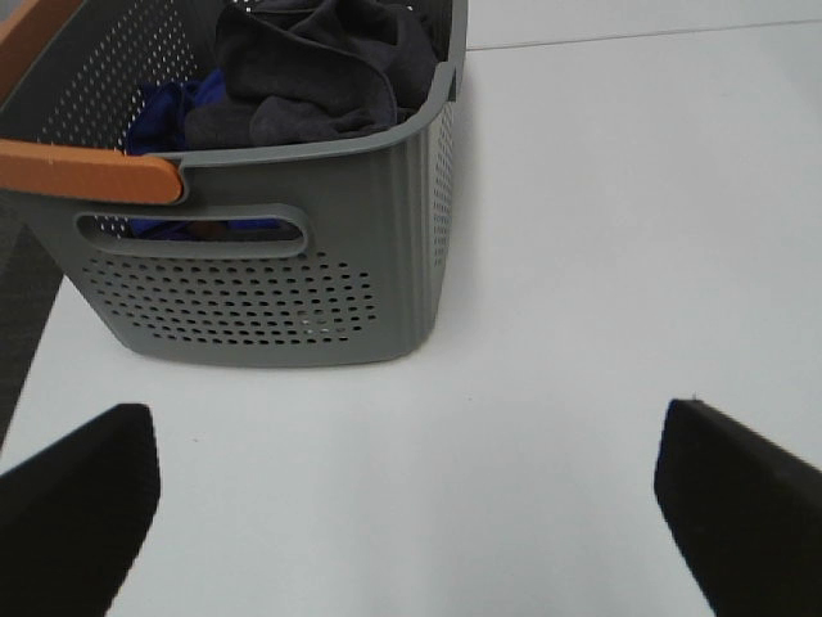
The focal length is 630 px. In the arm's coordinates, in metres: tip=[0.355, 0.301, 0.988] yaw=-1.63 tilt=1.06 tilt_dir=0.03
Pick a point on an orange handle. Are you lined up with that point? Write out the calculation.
Orange handle: at (95, 174)
Going straight down, the gripper lands: below the image
Offset right in the image ≈ -0.155 m
Offset up in the image ≈ 0.173 m
Image right, in the arm's axes = (cos(yaw), sin(yaw)) = (cos(-1.63), sin(-1.63)) = (-0.059, -0.998)
Image up, in the arm's axes = (-sin(yaw), cos(yaw)) = (0.998, -0.059)
Move = offset right × image right + offset up × image up = -0.155 × (-0.059, -0.998) + 0.173 × (0.998, -0.059) = (0.182, 0.144) m
Target = tip + move = (0.355, 0.301) + (0.182, 0.144) = (0.537, 0.445) m
Length of the move = √(0.182² + 0.144²) = 0.232 m
Lined up (within 0.02 m)? 0.232 ≥ 0.02, so no
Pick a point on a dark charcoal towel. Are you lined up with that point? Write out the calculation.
Dark charcoal towel: at (317, 70)
Going straight down, the gripper lands: below the image
Offset right in the image ≈ -0.083 m
Offset up in the image ≈ 0.351 m
Image right, in the arm's axes = (cos(yaw), sin(yaw)) = (cos(-1.63), sin(-1.63)) = (-0.059, -0.998)
Image up, in the arm's axes = (-sin(yaw), cos(yaw)) = (0.998, -0.059)
Move = offset right × image right + offset up × image up = -0.083 × (-0.059, -0.998) + 0.351 × (0.998, -0.059) = (0.355, 0.062) m
Target = tip + move = (0.355, 0.301) + (0.355, 0.062) = (0.710, 0.363) m
Length of the move = √(0.355² + 0.062²) = 0.360 m
Lined up (within 0.02 m)? 0.360 ≥ 0.02, so no
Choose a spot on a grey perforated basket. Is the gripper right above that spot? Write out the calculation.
Grey perforated basket: at (343, 295)
Going straight down, the gripper lands: below the image
Offset right in the image ≈ -0.061 m
Offset up in the image ≈ 0.178 m
Image right, in the arm's axes = (cos(yaw), sin(yaw)) = (cos(-1.63), sin(-1.63)) = (-0.059, -0.998)
Image up, in the arm's axes = (-sin(yaw), cos(yaw)) = (0.998, -0.059)
Move = offset right × image right + offset up × image up = -0.061 × (-0.059, -0.998) + 0.178 × (0.998, -0.059) = (0.181, 0.050) m
Target = tip + move = (0.355, 0.301) + (0.181, 0.050) = (0.536, 0.351) m
Length of the move = √(0.181² + 0.050²) = 0.188 m
Lined up (within 0.02 m)? 0.188 ≥ 0.02, so no
